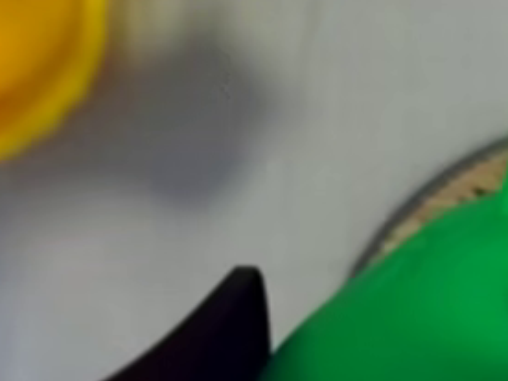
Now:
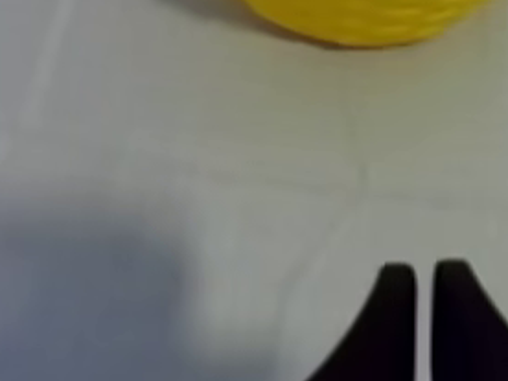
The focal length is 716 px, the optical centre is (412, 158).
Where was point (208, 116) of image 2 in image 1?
out of view
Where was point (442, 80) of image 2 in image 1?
[89, 146]
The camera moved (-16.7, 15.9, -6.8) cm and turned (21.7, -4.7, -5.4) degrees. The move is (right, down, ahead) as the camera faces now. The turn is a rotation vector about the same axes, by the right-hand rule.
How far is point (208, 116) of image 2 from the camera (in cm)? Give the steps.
In image 1: out of view, so can't triangulate
Depth ≈ 39.1 cm
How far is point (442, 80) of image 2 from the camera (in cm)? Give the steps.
In image 1: (89, 146)
Lens distortion: too large to triangulate
Depth ≈ 41.5 cm
